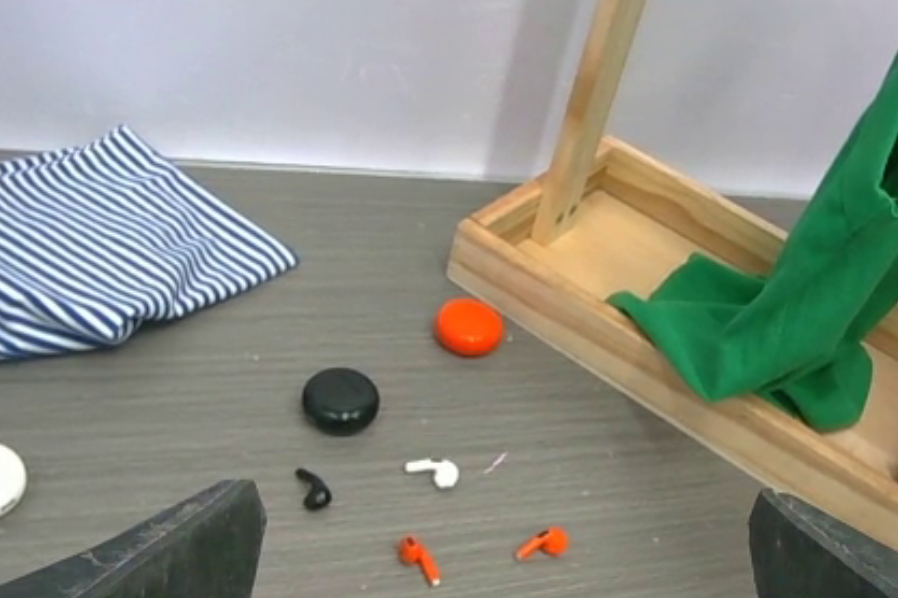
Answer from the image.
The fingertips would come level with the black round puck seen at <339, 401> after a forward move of 10.1 in.
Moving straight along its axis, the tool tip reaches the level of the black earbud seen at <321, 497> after 7.4 in.
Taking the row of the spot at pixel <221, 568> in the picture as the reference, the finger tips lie above it.
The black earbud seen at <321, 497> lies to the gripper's left.
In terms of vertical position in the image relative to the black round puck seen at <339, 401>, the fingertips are further down.
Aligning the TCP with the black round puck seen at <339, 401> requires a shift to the left.
